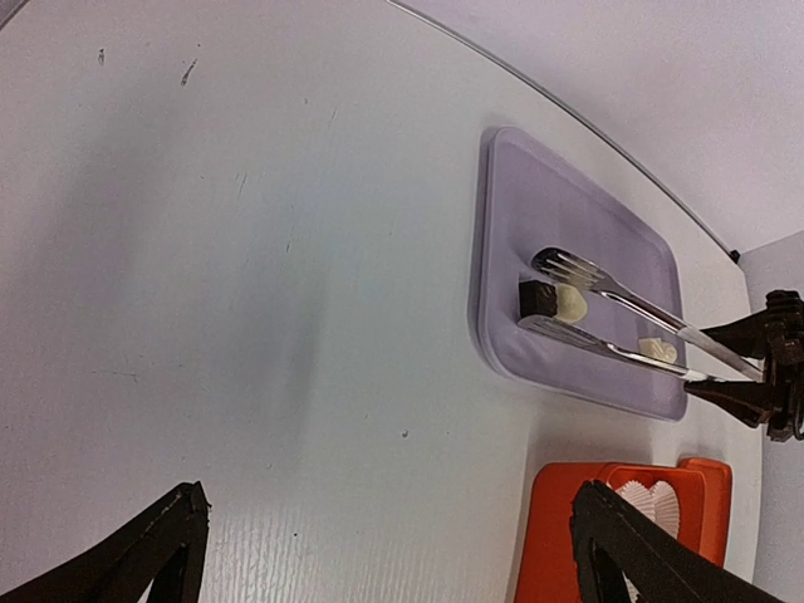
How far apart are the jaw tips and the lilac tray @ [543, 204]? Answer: 0.319 meters.
